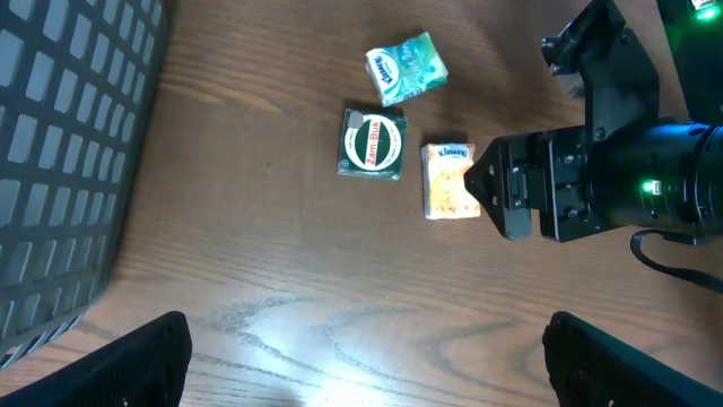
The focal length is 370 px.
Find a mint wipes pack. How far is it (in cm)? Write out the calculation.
Pixel: (404, 67)
Edges: (374, 81), (437, 54)
Size in pixels = √((437 - 374)² + (81 - 54)²) = 69 px
True size ≈ 6.9 cm
Distance = focal length · true size / size in pixels = 370 · 6.9 / 69 = 37.0 cm
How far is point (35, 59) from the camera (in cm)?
19.9
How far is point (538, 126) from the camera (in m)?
0.404
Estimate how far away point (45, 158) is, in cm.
22.1
